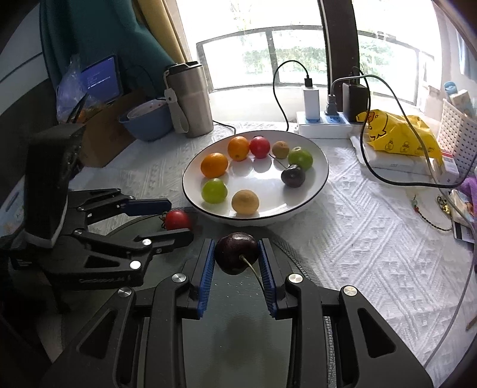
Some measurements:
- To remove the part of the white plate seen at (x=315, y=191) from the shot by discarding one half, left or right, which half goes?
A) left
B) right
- B)
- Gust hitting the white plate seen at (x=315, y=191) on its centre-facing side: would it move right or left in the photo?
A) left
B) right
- B)
